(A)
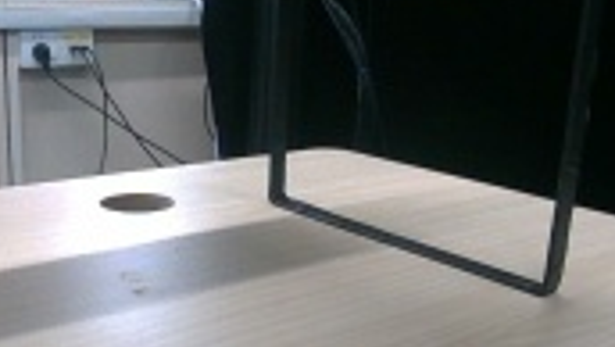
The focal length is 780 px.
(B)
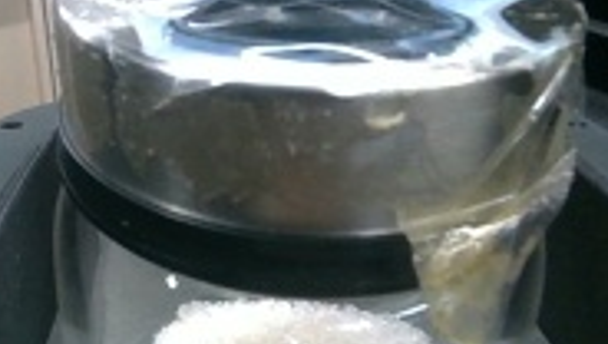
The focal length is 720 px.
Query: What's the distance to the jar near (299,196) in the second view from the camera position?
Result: The camera is 0.06 metres from the jar near (299,196) in the second view.
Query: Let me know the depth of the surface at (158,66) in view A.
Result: The depth is 1.86 metres.
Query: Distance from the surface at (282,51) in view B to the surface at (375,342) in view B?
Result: 0.03 metres or so.
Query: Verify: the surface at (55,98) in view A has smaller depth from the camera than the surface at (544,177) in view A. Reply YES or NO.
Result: NO
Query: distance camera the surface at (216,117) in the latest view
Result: It's roughly 0.06 metres from the lens.
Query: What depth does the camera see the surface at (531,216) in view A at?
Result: It's about 0.73 metres away.
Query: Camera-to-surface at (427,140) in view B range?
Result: Close to 0.06 metres.
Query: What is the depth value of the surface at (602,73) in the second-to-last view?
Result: That's 1.21 metres.
